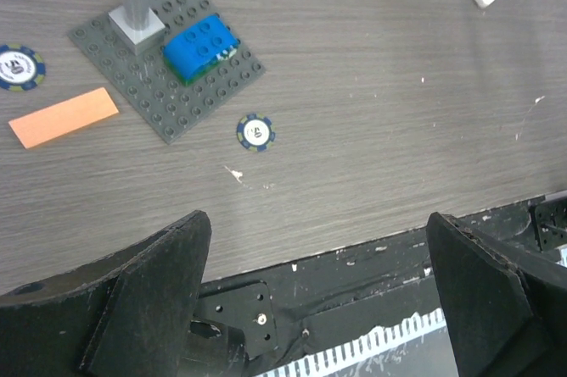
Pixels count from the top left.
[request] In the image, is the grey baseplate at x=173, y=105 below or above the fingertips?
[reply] Above.
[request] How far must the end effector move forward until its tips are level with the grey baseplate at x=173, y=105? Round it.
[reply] 19 centimetres.
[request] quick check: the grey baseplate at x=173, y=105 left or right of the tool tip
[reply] Left.
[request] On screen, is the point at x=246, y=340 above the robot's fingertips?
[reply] No.
